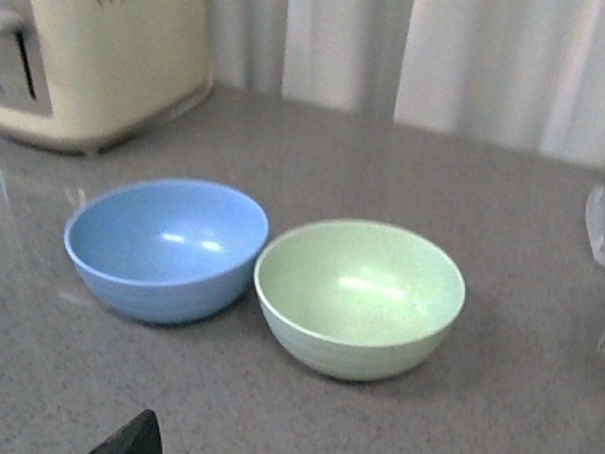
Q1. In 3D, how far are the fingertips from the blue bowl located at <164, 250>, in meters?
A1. 0.411

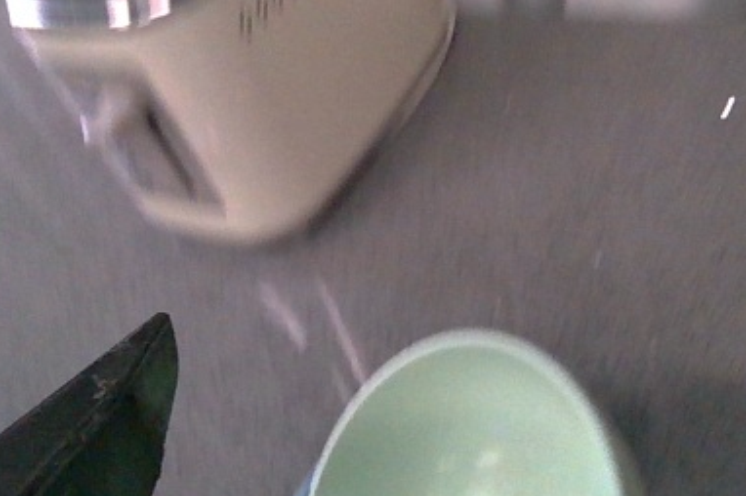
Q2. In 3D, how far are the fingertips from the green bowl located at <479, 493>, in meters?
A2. 0.216

